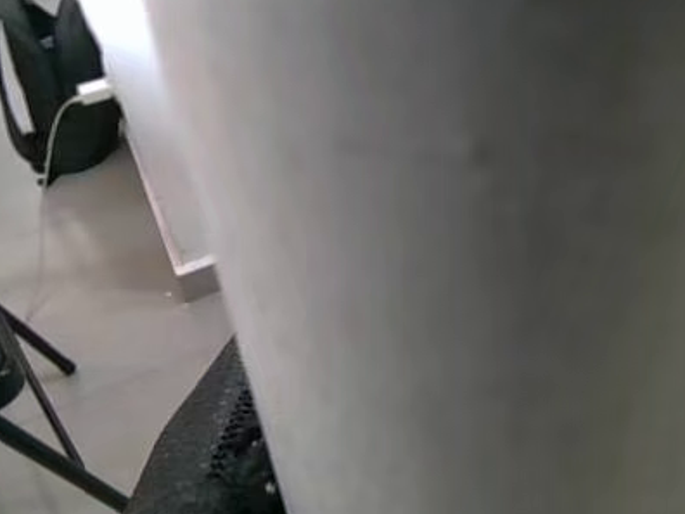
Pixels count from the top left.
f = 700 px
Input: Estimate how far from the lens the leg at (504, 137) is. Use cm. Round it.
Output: ~5 cm
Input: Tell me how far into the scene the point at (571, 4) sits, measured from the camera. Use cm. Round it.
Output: ~4 cm
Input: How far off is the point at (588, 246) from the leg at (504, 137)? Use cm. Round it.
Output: ~1 cm
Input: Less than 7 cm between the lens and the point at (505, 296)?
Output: Yes
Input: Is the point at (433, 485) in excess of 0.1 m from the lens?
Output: No
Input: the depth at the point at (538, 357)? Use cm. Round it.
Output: ~5 cm
